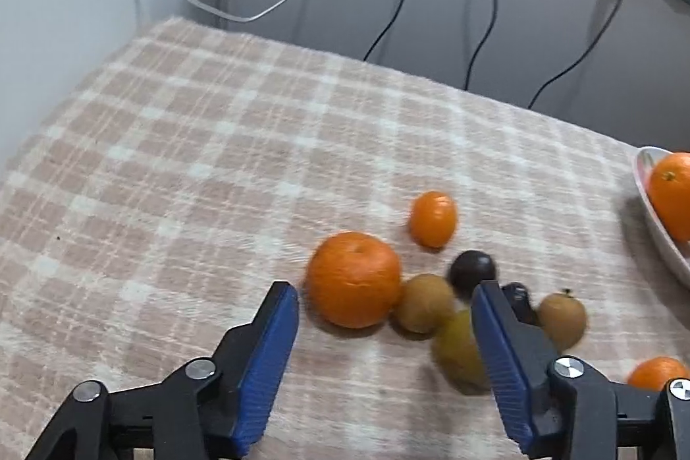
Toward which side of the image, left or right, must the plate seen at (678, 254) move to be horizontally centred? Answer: left
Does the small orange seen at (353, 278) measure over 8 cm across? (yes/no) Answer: no
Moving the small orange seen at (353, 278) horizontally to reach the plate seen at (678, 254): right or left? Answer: right
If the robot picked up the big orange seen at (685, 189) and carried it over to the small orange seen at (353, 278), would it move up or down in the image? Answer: down
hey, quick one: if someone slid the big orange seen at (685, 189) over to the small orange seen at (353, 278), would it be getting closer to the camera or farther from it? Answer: closer
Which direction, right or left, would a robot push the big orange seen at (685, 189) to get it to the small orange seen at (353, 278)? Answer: left
